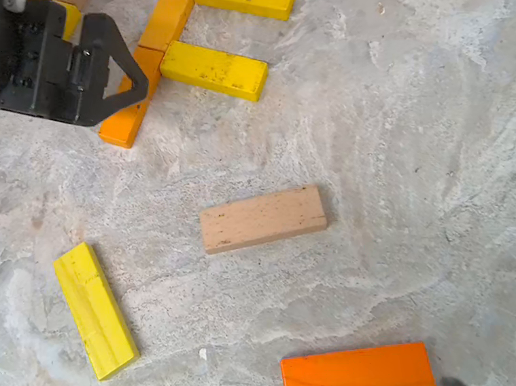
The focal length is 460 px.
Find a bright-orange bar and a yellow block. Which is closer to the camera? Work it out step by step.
Bright-orange bar: pixel (370, 374), depth: about 28.5 cm
Yellow block: pixel (107, 340), depth: about 32.1 cm
Depths: 28.5 < 32.1
Answer: bright-orange bar
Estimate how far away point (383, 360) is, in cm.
28.6
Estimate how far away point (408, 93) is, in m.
0.36
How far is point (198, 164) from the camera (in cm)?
37.3
